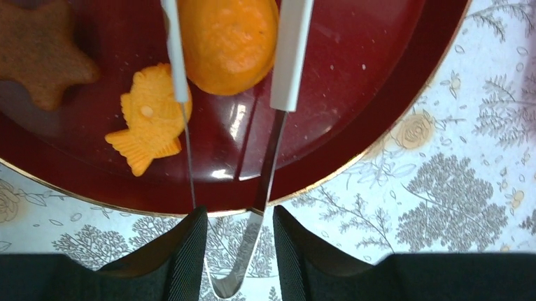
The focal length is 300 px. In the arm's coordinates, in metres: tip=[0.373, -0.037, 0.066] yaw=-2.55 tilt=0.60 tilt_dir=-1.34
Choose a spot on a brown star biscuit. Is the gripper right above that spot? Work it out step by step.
Brown star biscuit: at (31, 55)
Where the gripper would land: (224, 176)
Gap right in the picture: about -0.090 m
Gap up in the picture: about 0.072 m
Picture right, in the arm's axes = (cos(yaw), sin(yaw)) = (cos(-2.55), sin(-2.55)) = (-0.830, -0.558)
Picture up, in the arm's axes = (-sin(yaw), cos(yaw)) = (0.558, -0.830)
Move = gap right * picture right + gap up * picture up = -0.090 * (-0.830, -0.558) + 0.072 * (0.558, -0.830) = (0.115, -0.010) m
Goal = tip + move = (0.373, -0.037) + (0.115, -0.010) = (0.488, -0.047) m
Length of the move = sqrt(0.115^2 + (-0.010)^2) = 0.115 m
Lined up (within 0.02 m)? 0.115 >= 0.02, so no
